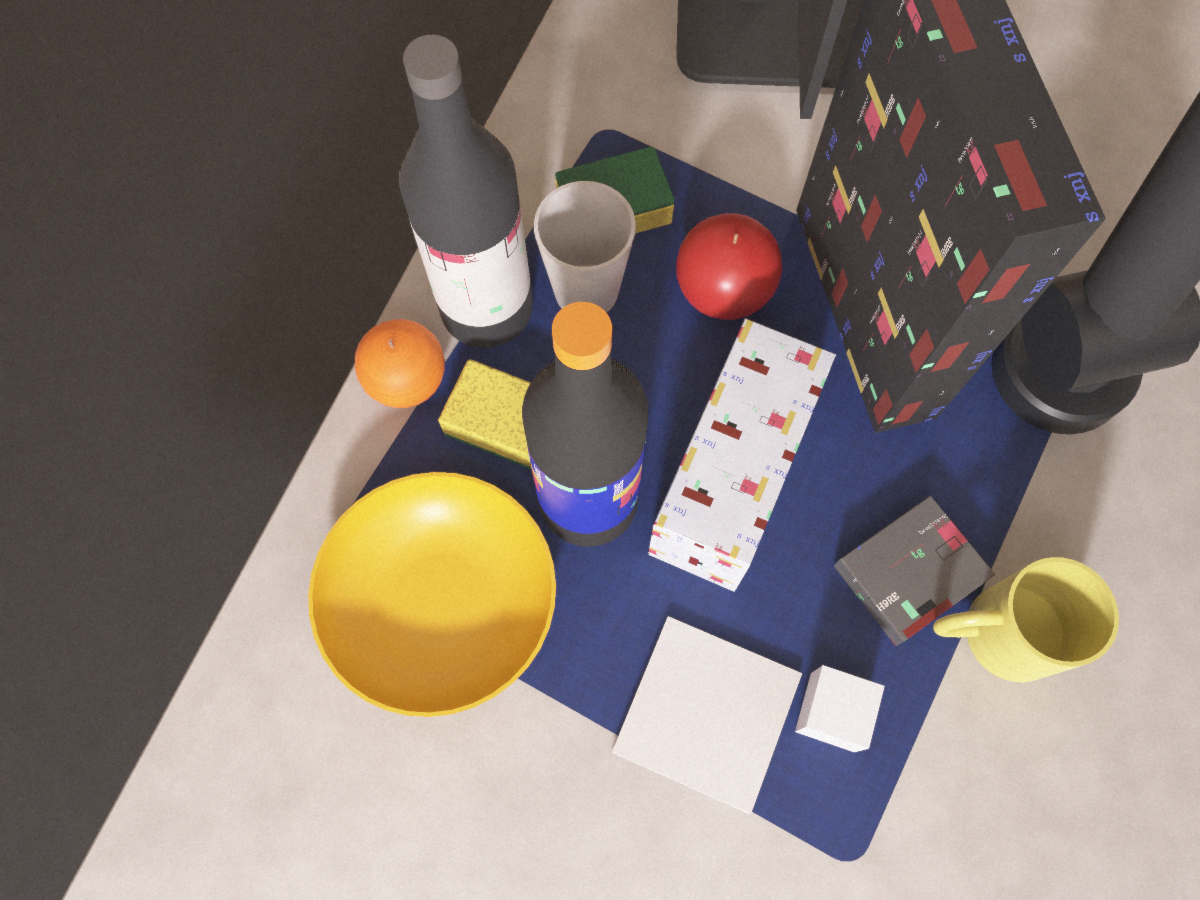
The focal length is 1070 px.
the cup at [585, 240]/the block at [840, 709] closer to camera	The block.
pixel [261, 327]/the box at [913, 570] closer to camera	The box at [913, 570].
the sponge at [488, 412]/pixel [1179, 239] closer to camera	Pixel [1179, 239].
camera range to pixel [375, 742]	76 cm.
real distance the block at [840, 709] to the cup at [585, 240]	40 cm.
